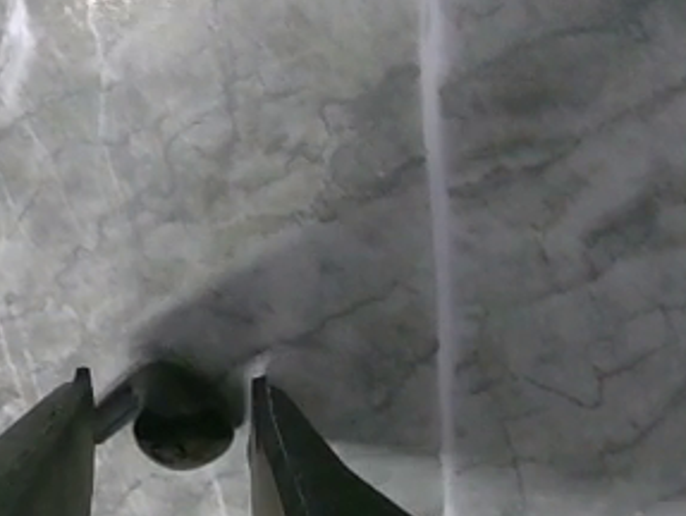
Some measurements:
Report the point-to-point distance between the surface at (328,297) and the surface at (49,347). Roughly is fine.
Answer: About 2 in apart.
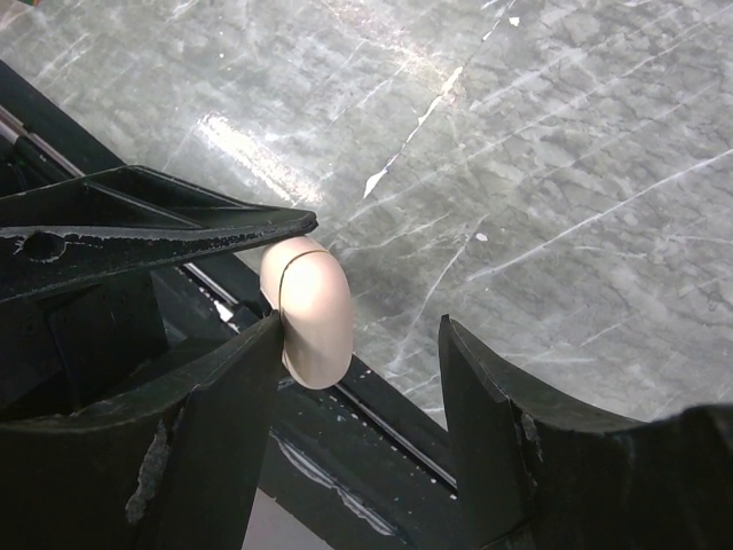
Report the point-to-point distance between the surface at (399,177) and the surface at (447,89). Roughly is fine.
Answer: About 3 in apart.
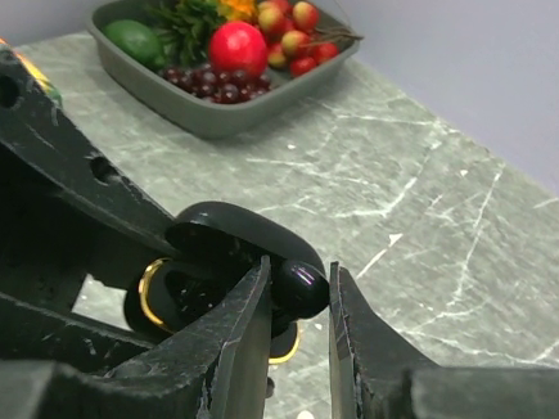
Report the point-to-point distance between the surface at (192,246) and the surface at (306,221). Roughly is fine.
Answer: About 16 in apart.
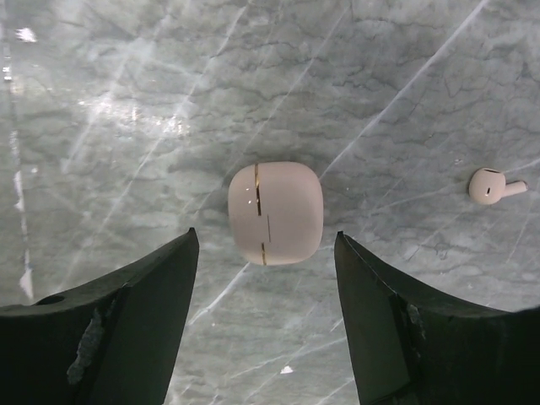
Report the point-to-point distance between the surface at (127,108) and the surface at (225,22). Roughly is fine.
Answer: About 2 in apart.
